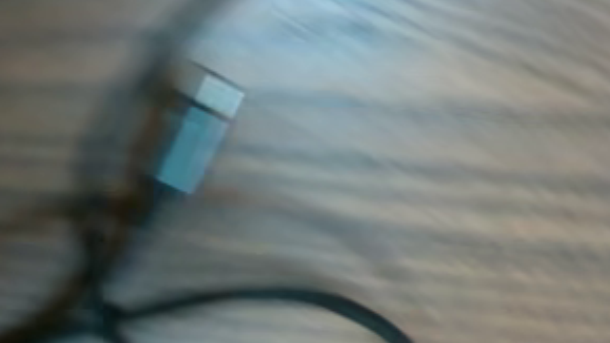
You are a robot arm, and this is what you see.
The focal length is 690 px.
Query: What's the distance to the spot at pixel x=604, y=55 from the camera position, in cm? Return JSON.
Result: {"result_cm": 20.1}
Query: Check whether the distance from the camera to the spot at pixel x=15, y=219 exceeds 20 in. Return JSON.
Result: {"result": false}
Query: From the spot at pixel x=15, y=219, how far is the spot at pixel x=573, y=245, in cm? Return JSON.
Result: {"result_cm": 16.1}
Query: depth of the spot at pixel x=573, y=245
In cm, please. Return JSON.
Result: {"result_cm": 21.3}
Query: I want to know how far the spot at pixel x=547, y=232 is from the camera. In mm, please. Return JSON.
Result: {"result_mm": 210}
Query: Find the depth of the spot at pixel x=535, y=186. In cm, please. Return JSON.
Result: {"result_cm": 20.5}
